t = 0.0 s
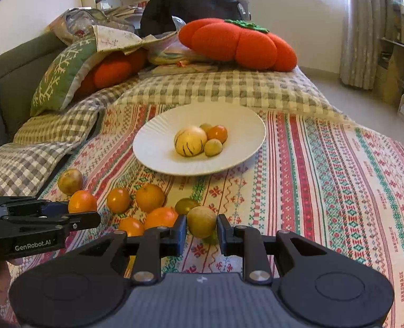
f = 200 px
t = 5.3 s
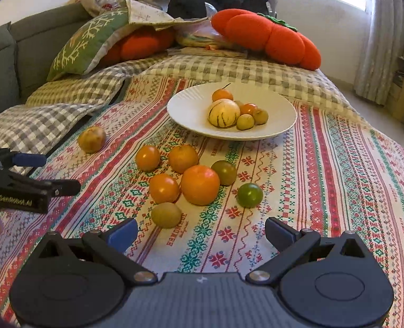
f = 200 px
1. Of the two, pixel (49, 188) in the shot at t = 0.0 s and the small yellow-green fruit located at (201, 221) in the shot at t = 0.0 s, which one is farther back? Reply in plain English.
Probably pixel (49, 188) in the shot at t = 0.0 s.
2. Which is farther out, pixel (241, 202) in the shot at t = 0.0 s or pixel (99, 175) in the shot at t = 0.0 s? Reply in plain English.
Pixel (99, 175) in the shot at t = 0.0 s sits farther back.
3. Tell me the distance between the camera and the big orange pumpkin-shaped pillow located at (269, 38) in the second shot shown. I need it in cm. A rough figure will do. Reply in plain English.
Somewhere near 42 cm.
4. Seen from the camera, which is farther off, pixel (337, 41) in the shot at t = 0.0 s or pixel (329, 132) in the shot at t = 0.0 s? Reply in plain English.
Probably pixel (337, 41) in the shot at t = 0.0 s.
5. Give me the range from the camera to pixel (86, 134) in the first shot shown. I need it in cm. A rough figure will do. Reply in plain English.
I'd estimate 42 cm.
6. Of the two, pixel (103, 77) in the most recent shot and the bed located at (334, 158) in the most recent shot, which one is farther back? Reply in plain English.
That's pixel (103, 77) in the most recent shot.
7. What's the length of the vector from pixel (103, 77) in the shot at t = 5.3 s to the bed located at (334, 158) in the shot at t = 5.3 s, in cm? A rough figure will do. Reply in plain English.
Estimated: 54 cm.
